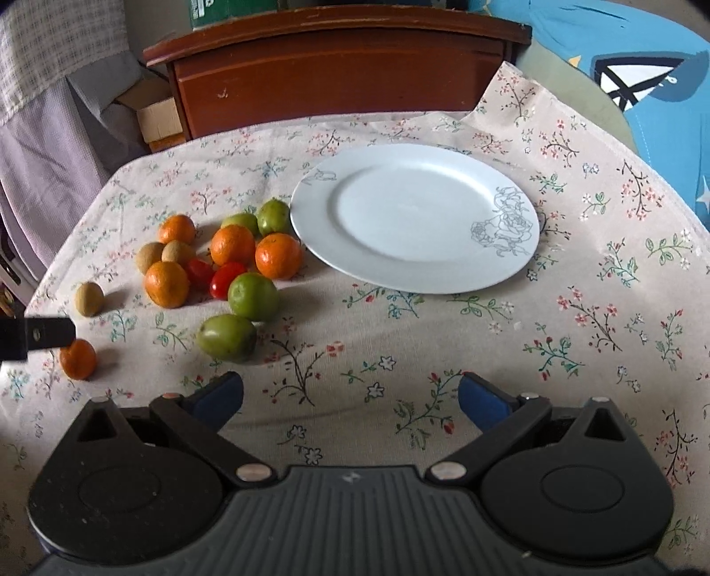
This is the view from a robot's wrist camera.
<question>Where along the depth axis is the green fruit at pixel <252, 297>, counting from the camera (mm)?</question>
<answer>181 mm</answer>
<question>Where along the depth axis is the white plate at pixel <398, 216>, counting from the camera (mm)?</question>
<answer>258 mm</answer>
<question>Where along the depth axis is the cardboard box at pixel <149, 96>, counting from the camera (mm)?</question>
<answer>501 mm</answer>
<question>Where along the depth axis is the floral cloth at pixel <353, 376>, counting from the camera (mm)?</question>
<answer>174 mm</answer>
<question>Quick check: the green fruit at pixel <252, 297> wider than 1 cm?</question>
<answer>yes</answer>
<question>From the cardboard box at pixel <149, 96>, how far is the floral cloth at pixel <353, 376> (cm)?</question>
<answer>70.8 cm</answer>
